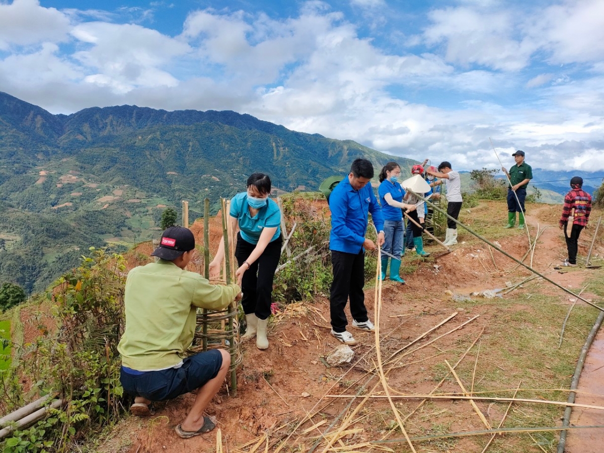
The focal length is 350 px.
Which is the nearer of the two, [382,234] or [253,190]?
[253,190]

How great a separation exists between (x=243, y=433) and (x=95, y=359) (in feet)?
4.12

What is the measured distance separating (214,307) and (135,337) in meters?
0.52

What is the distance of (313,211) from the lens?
7965mm

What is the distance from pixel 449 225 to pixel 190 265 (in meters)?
6.43

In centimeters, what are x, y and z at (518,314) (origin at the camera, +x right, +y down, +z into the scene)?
(268, 109, 428)

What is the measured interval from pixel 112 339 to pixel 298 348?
6.21 ft

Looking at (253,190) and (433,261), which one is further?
(433,261)

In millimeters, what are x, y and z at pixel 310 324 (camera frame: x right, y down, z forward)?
(113, 1252, 4422)

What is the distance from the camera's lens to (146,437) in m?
2.43

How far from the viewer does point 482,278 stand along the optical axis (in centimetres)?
691

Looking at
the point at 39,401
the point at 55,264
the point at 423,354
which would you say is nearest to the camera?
the point at 39,401

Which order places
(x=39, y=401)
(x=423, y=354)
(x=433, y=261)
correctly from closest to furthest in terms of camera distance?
1. (x=39, y=401)
2. (x=423, y=354)
3. (x=433, y=261)

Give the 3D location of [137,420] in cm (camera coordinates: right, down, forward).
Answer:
(-122, 144, 257)

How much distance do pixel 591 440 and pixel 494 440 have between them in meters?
0.60

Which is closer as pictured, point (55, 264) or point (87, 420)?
point (87, 420)

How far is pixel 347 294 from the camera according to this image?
3836mm

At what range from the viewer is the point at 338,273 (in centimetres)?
376

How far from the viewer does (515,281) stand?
21.1 feet

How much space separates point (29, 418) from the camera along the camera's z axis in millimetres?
2350

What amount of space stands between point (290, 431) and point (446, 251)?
5.89m

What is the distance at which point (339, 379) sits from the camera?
10.7 feet

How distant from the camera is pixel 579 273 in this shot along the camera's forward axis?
21.0ft
